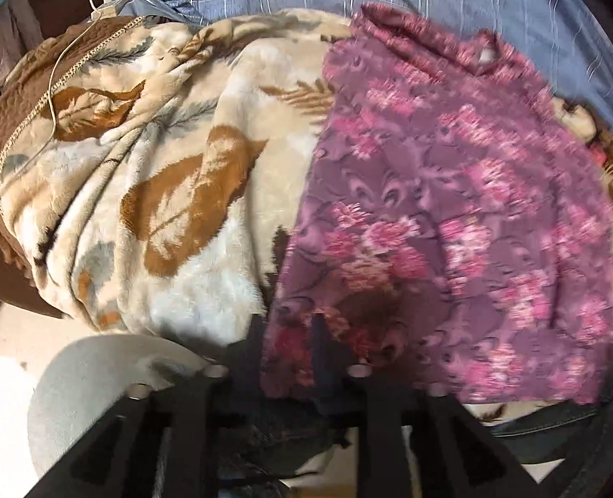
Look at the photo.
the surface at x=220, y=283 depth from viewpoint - 161 mm
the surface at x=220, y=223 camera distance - 168 mm
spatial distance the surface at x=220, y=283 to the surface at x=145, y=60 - 333 mm
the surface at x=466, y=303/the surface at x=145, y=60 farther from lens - the surface at x=145, y=60
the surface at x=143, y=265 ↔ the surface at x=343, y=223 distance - 151 mm
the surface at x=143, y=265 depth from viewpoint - 170 mm
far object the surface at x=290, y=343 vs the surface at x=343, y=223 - the surface at x=343, y=223
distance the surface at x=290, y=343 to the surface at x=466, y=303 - 128 mm
